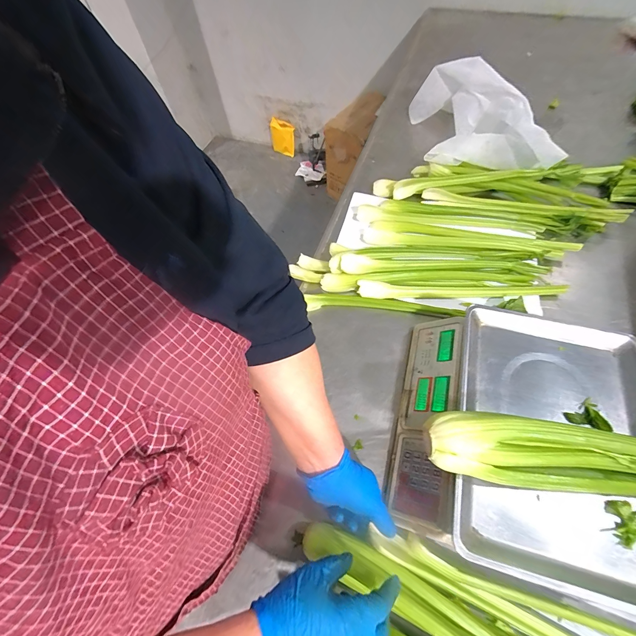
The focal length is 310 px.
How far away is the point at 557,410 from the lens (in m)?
0.432

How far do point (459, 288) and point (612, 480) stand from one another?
0.372m

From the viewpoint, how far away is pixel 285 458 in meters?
0.521

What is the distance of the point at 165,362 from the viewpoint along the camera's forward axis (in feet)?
0.583

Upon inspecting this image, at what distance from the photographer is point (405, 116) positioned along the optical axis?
0.898m

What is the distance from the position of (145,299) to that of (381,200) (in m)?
0.705

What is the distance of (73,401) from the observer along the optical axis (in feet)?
0.448

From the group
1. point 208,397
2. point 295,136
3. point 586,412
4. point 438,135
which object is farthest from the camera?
point 295,136

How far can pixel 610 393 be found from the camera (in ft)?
1.447

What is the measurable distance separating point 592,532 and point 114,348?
52.7 cm

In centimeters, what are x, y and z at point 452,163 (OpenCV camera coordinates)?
(32.2, -36.9, 74.8)

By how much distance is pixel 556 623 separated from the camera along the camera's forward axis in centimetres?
40.1

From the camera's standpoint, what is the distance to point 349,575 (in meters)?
0.398

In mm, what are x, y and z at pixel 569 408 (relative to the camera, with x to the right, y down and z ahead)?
(348, 125, 432)

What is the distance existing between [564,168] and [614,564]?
0.736 meters

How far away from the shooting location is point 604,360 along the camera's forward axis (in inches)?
18.01

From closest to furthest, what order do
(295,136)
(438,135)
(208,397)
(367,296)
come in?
1. (208,397)
2. (367,296)
3. (438,135)
4. (295,136)

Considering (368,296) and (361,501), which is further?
(368,296)

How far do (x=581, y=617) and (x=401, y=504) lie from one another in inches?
9.61

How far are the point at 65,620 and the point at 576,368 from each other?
1.932ft

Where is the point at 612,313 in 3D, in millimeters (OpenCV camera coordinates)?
(580, -9, 615)

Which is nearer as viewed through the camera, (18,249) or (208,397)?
(18,249)
